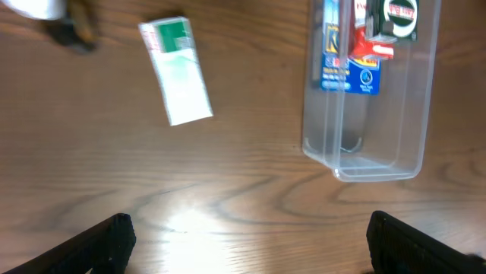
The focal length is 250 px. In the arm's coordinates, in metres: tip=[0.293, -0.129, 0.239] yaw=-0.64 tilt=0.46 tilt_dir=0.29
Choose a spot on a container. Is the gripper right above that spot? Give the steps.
Container: at (365, 129)
Spot straight below the gripper: (191, 145)
Gap right in the picture ≈ 0.270 m
Gap up in the picture ≈ 0.020 m
Picture right, in the arm's axes = (cos(yaw), sin(yaw)) = (cos(-0.64), sin(-0.64)) = (0.802, -0.597)
Picture up, in the arm's axes = (-sin(yaw), cos(yaw)) = (0.597, 0.802)
Move = gap right × picture right + gap up × picture up = 0.270 × (0.802, -0.597) + 0.020 × (0.597, 0.802) = (0.228, -0.145) m
New position = tip + move = (0.293, -0.129) + (0.228, -0.145) = (0.521, -0.274) m
Length of the move = √(0.228² + (-0.145)²) = 0.270 m
Lined up (within 0.02 m)? 0.270 ≥ 0.02, so no
